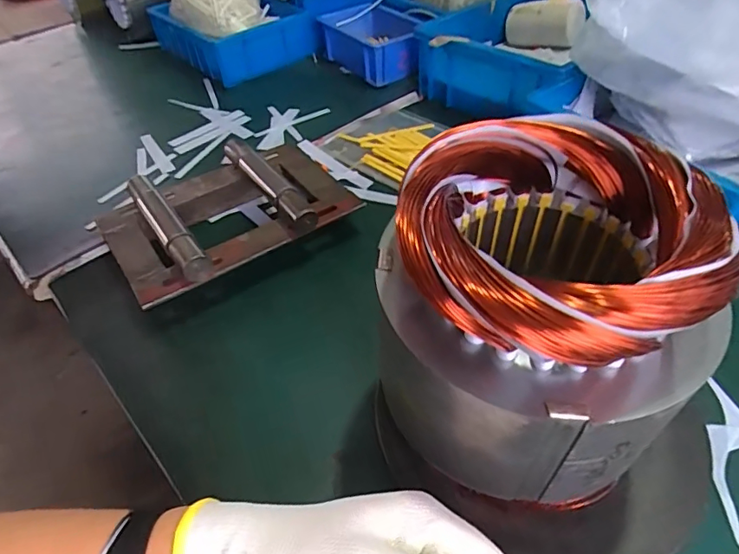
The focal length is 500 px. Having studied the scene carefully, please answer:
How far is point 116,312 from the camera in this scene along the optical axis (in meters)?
0.40

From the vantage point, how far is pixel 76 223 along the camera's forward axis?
0.47 meters

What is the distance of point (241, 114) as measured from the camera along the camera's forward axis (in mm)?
603

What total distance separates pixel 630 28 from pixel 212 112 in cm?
45.6

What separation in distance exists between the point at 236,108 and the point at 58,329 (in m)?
1.12

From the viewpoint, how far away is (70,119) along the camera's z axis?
2.125ft

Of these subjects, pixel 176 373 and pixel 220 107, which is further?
pixel 220 107

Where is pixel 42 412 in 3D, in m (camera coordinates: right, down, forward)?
(-0.808, 0.334, 1.243)

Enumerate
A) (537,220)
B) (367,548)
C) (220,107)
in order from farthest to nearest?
(220,107)
(537,220)
(367,548)

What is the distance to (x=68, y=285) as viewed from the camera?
16.92 inches

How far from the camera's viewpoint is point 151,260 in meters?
0.40

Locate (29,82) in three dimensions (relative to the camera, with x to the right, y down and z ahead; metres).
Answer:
(-0.513, -0.293, 0.758)

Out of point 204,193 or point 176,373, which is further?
point 204,193

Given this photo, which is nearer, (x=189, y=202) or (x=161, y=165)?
(x=189, y=202)

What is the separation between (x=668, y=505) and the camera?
27.7 centimetres

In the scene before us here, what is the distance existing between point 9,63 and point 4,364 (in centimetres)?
89.4

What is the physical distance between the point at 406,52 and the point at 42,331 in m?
1.32

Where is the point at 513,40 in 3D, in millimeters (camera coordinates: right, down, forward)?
(187, -308, 654)

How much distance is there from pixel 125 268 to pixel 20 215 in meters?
0.20

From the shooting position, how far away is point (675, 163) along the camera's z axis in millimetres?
212

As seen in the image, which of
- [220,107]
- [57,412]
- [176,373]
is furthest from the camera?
[57,412]

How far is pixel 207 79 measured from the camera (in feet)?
2.21

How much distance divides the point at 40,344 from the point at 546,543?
1.50 meters
